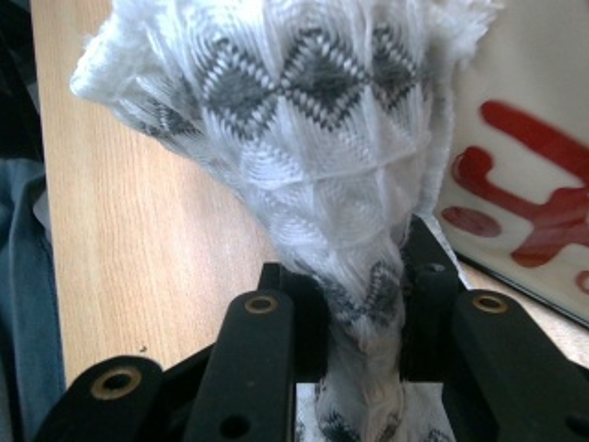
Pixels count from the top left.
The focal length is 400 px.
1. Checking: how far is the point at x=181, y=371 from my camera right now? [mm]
65 millimeters
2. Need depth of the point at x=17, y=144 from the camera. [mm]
345 millimeters
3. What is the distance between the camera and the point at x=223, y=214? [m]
0.155 meters
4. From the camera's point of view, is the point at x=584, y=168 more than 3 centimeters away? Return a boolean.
true
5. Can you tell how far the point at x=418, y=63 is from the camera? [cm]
5.7 centimeters
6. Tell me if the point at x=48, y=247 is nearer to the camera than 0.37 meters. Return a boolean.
true
